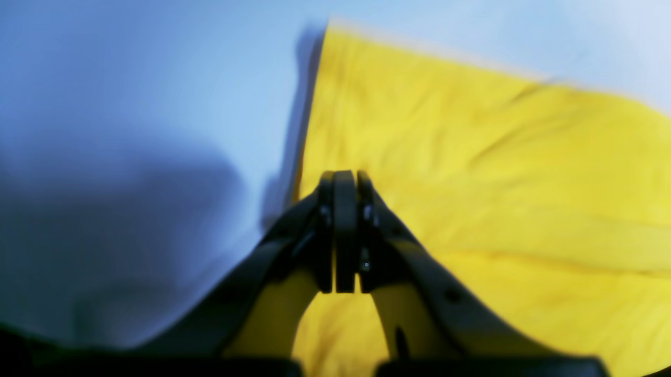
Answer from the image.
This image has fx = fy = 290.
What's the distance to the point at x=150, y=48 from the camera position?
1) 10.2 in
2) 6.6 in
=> 2) 6.6 in
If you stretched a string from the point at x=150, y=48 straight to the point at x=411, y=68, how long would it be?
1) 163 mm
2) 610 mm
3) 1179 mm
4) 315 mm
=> 1) 163 mm
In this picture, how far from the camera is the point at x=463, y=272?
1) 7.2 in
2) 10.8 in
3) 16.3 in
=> 1) 7.2 in
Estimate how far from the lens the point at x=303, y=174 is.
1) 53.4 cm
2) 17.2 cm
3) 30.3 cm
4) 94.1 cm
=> 2) 17.2 cm
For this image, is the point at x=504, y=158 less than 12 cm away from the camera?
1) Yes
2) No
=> 2) No
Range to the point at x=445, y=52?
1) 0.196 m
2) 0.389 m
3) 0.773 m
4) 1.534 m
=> 1) 0.196 m
